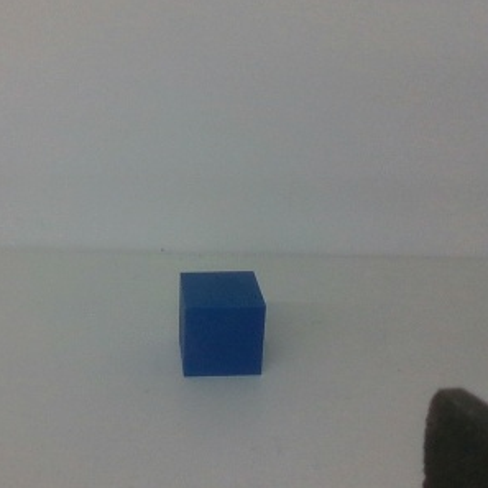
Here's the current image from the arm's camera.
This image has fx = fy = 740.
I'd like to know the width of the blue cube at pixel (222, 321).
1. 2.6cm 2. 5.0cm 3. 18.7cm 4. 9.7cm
2
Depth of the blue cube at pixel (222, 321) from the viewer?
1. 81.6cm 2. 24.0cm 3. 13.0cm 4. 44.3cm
4
